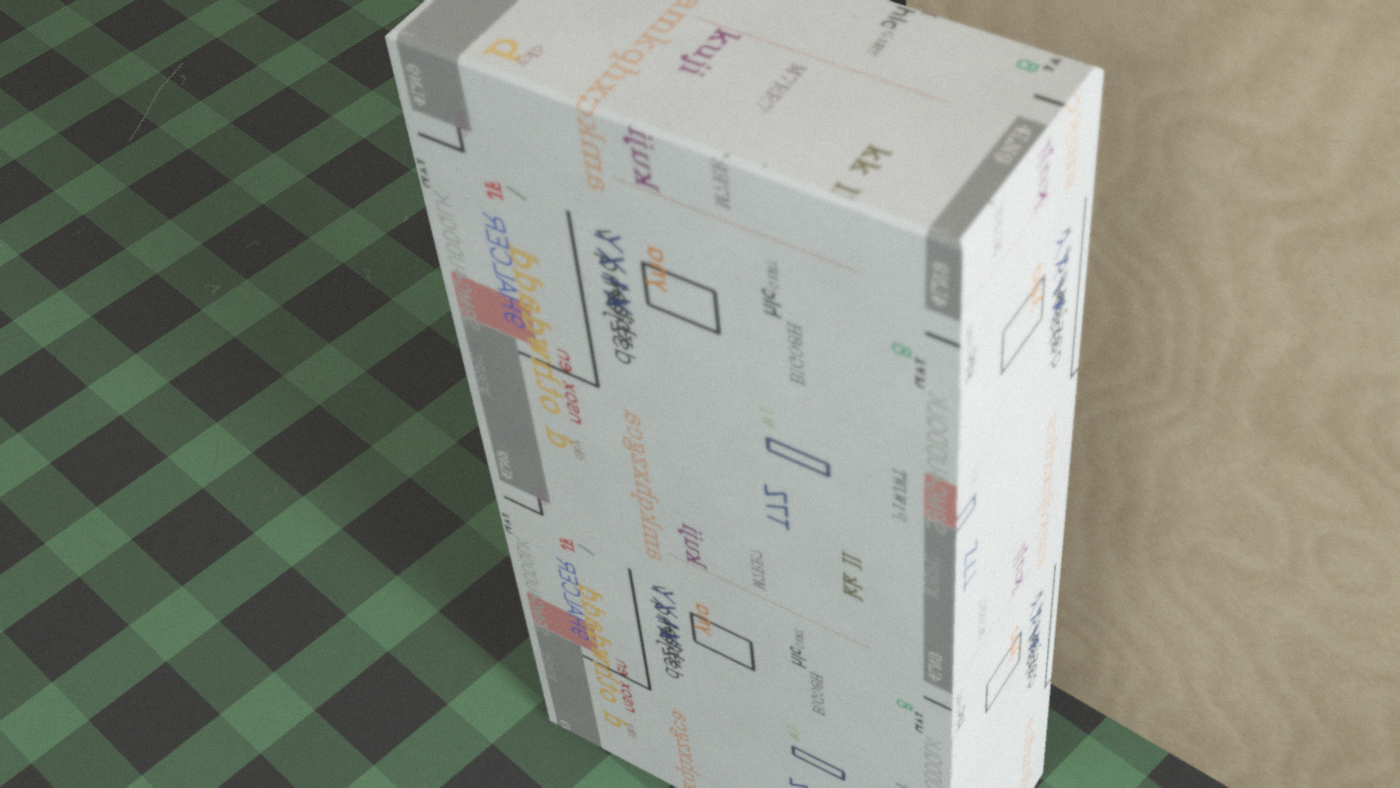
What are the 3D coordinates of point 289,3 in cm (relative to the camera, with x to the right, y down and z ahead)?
(-11.1, -10.6, 55.3)

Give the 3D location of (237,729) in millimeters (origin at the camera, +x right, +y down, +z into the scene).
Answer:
(-90, 65, 395)

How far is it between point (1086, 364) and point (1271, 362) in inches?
1.38

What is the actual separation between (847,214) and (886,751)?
11.5 cm

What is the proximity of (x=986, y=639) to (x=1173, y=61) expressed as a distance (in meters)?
0.09

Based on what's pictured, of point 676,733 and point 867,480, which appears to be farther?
point 676,733

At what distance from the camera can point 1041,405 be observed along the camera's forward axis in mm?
284

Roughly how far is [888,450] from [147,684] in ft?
0.65

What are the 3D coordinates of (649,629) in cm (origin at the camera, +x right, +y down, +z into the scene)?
(-0.8, 3.9, 34.1)

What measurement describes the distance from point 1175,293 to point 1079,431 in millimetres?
42

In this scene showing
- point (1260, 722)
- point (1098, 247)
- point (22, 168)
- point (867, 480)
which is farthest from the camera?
point (22, 168)

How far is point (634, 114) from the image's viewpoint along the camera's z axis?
0.25m

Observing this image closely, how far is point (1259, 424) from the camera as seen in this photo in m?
0.30

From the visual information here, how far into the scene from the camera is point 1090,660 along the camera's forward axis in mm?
374

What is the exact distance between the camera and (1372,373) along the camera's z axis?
28.1cm

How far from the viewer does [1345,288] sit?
0.27 m

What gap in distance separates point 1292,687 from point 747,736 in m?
0.09

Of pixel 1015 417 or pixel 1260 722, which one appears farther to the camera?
pixel 1260 722

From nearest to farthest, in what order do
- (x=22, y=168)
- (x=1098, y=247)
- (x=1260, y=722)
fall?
(x=1098, y=247)
(x=1260, y=722)
(x=22, y=168)

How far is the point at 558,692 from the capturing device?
379mm

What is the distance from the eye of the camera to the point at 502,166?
0.898 ft

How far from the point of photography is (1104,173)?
0.954 ft
